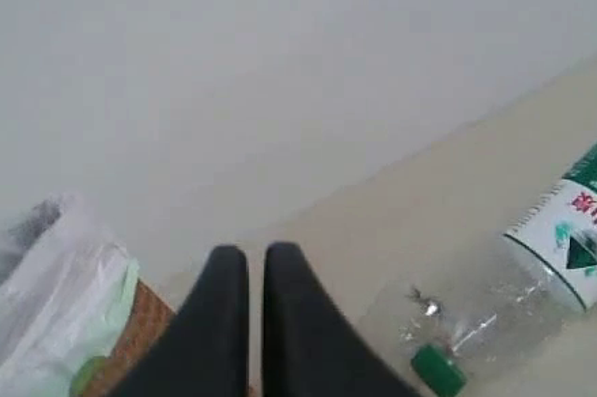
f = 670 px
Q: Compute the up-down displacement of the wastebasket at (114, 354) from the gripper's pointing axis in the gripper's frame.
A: 0.242 m down
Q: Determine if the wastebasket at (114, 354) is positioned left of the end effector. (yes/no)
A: yes
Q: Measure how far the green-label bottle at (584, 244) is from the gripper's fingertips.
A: 0.346 m
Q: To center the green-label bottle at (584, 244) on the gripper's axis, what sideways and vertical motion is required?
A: 0.199 m right, 0.141 m down
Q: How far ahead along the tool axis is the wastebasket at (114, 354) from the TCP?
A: 0.272 m
